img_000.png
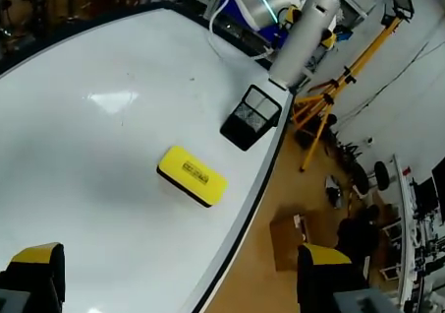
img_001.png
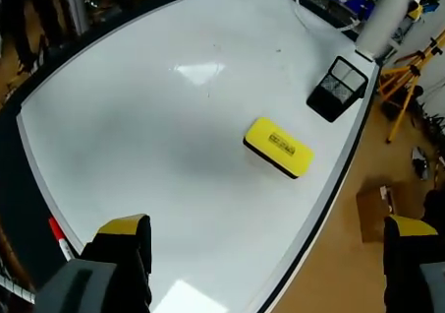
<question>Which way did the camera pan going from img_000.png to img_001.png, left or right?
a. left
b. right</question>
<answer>a</answer>
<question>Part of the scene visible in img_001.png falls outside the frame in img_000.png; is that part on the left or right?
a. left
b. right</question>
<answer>a</answer>
